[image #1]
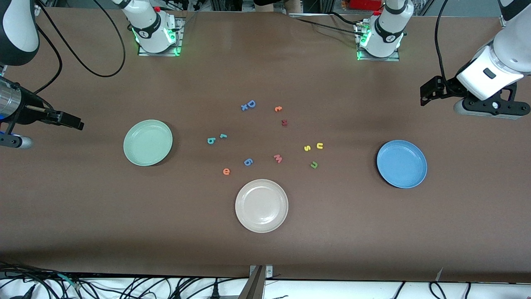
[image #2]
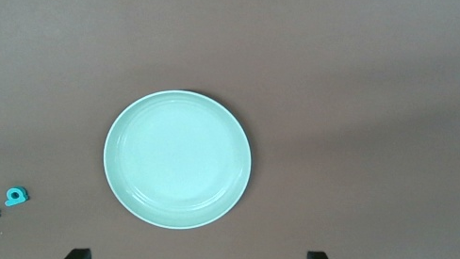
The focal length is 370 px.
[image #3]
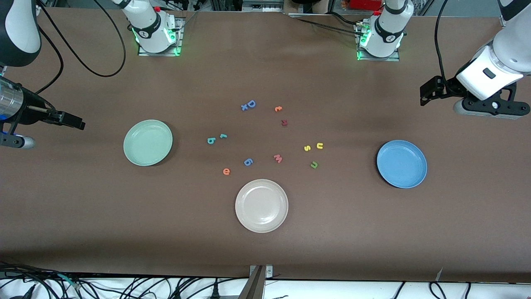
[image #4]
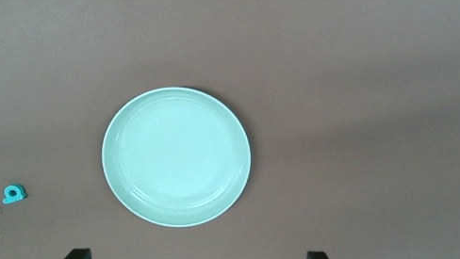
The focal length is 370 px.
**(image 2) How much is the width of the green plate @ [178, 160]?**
The physical width of the green plate @ [178, 160] comes out to 19.9cm.

